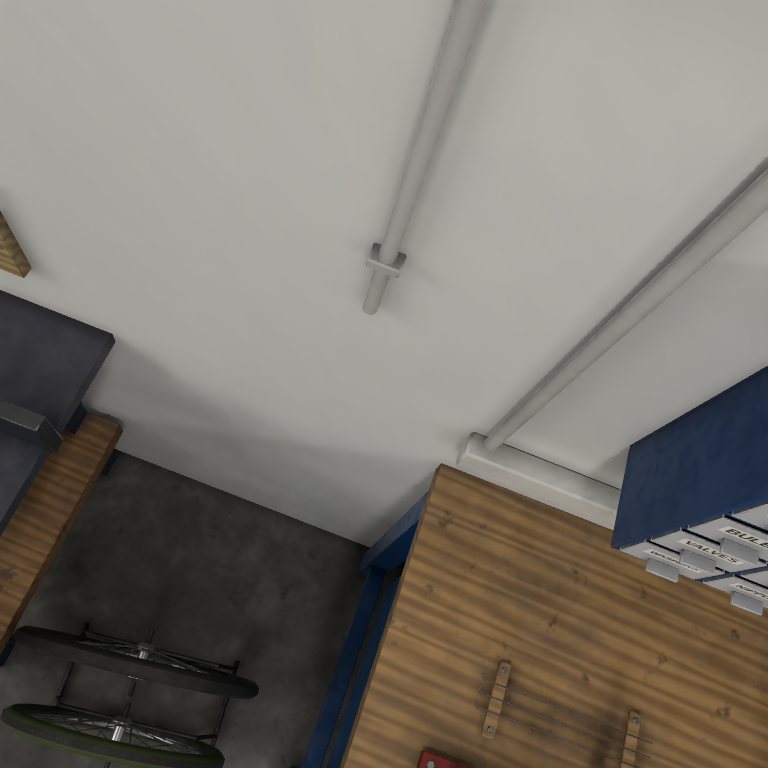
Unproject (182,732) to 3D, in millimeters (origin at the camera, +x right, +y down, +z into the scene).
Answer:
(-469, 811, 1571)

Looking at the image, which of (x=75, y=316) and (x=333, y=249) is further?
(x=75, y=316)

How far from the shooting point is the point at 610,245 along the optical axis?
573 mm

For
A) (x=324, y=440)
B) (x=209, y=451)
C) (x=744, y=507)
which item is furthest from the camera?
(x=209, y=451)

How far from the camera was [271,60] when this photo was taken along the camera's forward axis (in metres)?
0.521

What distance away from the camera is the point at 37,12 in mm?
558

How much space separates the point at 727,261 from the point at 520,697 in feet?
2.513

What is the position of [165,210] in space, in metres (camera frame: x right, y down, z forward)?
(-0.244, -0.194, 0.755)

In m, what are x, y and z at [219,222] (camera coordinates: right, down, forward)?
(-0.180, -0.177, 0.740)

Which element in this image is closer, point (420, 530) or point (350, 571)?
point (420, 530)

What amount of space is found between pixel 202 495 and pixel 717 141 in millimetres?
1723

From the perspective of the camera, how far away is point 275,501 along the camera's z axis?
1846 millimetres

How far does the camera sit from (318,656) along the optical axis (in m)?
1.826

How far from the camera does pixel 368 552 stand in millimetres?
1854

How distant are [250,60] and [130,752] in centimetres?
126.1

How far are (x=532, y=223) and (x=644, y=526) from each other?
1.249 feet

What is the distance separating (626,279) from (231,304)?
51.6 cm

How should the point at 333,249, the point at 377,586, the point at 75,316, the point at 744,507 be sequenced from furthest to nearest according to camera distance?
the point at 377,586
the point at 75,316
the point at 333,249
the point at 744,507

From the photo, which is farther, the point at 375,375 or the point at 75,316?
the point at 75,316

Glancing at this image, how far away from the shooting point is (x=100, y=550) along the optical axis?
1829 mm

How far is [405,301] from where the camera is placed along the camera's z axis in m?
0.755

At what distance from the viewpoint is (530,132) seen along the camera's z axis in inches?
19.65

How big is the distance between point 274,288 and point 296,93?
315 mm
